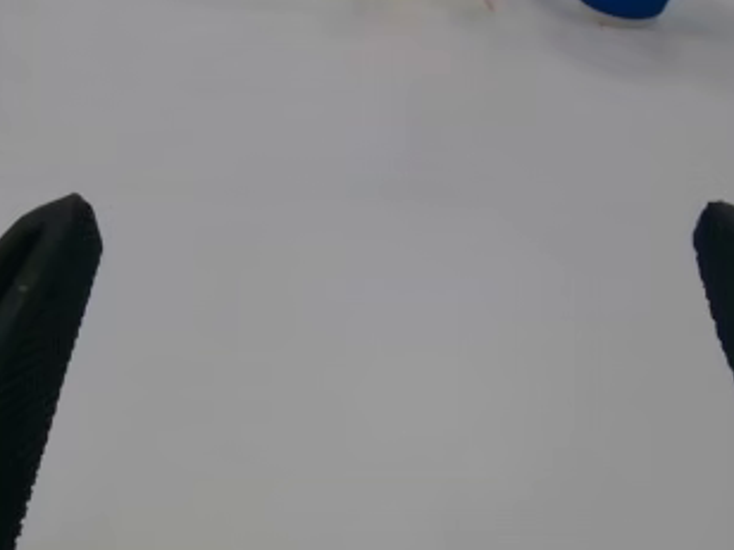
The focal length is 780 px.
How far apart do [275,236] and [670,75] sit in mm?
280

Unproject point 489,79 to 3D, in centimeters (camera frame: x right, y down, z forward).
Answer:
(6.9, -11.0, 43.7)

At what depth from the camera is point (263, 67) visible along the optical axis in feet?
1.372

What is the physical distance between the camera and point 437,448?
0.853ft

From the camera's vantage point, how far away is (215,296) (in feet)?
0.974

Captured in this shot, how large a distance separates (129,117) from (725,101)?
1.093 feet

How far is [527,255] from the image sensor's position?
334mm

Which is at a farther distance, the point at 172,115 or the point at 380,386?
the point at 172,115

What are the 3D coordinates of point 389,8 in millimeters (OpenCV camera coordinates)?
(14, -169, 485)

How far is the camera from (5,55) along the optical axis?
1.311ft

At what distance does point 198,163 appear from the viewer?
354 millimetres

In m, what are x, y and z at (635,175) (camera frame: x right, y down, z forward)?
(0.133, -0.050, 0.387)

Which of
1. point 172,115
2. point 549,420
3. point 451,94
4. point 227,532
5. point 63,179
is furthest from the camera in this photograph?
point 451,94

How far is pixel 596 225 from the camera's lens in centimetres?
35.6

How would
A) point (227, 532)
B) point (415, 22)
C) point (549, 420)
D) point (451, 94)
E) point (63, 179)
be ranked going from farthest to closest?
point (415, 22) → point (451, 94) → point (63, 179) → point (549, 420) → point (227, 532)

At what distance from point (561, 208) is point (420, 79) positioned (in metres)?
0.119

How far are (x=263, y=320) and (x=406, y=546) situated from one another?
0.327 feet

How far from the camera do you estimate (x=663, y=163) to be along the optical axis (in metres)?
0.397

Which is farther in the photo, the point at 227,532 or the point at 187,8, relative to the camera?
the point at 187,8

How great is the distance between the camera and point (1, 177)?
1.086 ft

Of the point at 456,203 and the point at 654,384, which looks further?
the point at 456,203

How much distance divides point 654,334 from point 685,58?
0.247 metres

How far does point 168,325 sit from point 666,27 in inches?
15.54
